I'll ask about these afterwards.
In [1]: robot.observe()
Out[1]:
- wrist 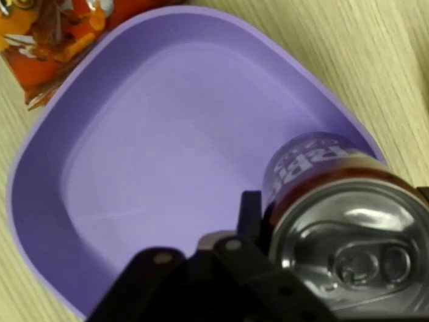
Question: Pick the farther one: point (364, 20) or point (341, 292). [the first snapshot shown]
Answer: Point (364, 20)

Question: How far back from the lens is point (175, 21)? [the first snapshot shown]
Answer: 22.9 centimetres

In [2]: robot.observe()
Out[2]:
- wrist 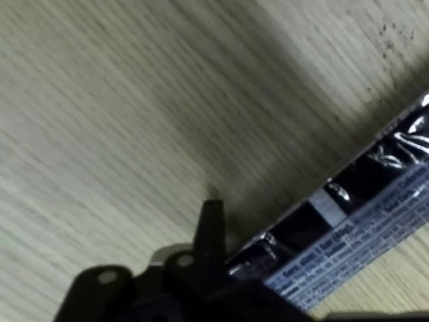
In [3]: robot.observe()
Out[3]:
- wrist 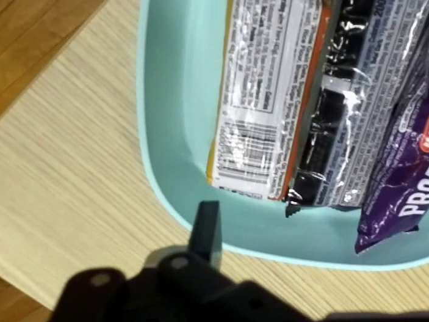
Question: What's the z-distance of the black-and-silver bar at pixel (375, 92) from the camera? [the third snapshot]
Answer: 19.8 centimetres

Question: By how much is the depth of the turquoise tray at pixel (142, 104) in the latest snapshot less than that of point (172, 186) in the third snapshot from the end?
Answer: 5.7 centimetres

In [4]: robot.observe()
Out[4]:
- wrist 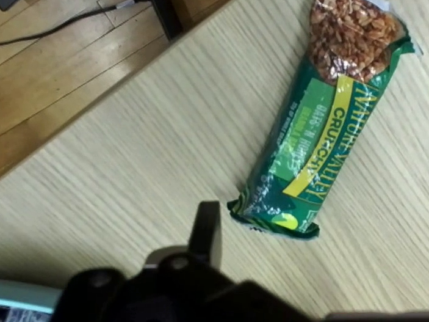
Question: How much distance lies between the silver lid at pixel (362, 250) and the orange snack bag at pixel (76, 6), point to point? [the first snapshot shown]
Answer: 16.7 centimetres

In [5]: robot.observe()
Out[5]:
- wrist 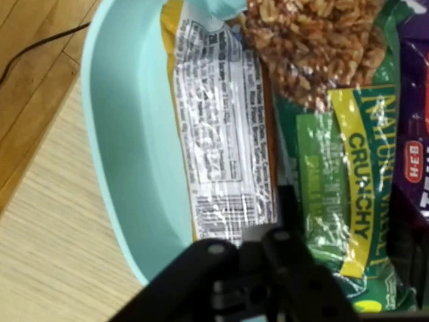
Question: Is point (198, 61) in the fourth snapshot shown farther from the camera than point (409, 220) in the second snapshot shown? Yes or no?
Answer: Yes

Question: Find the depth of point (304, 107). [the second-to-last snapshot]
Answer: 21.0 centimetres

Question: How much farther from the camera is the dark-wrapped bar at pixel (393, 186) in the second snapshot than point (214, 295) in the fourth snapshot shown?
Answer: 3.9 centimetres

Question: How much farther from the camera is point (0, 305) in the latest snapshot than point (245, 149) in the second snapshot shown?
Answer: 11.8 centimetres

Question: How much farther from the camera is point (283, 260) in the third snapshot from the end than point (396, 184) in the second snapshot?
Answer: 12.0 centimetres

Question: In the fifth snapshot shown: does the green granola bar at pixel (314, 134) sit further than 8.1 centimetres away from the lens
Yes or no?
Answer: Yes

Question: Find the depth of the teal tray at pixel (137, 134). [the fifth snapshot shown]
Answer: 21.5 centimetres

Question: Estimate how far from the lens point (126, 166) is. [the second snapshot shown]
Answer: 15.3 centimetres

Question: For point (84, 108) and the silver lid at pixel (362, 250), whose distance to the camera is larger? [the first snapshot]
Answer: Point (84, 108)

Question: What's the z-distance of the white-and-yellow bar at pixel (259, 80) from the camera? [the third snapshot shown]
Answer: 19.9 centimetres

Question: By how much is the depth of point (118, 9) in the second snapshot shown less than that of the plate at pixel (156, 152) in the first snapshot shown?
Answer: 13.1 centimetres

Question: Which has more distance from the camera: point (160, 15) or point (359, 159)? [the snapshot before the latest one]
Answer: Point (160, 15)

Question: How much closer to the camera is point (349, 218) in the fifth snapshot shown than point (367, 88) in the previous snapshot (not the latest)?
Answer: 5.8 centimetres

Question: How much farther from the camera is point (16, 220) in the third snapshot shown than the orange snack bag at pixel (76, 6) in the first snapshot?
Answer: 8.0 centimetres

